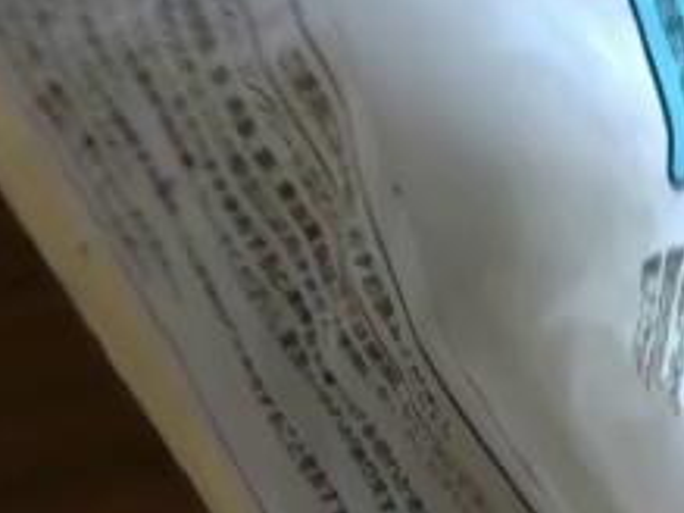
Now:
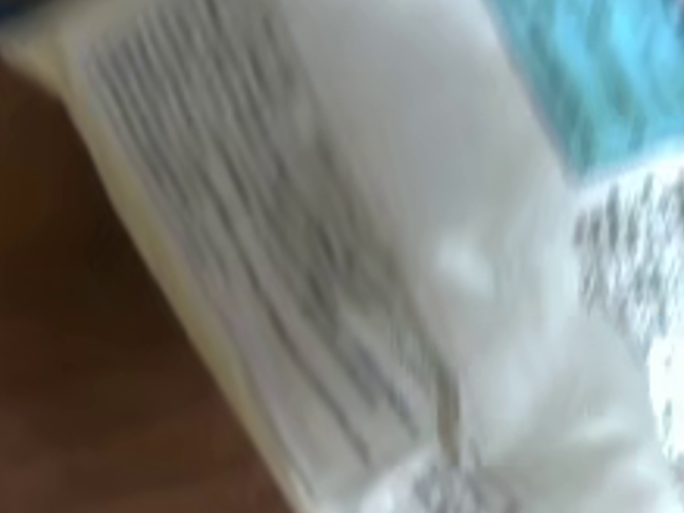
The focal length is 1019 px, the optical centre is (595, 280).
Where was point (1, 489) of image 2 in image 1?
out of view
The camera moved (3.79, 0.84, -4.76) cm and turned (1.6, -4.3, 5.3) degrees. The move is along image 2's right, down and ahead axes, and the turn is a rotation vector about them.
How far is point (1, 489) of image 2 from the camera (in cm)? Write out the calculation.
In image 1: out of view, so can't triangulate
Estimated depth ≈ 17.9 cm
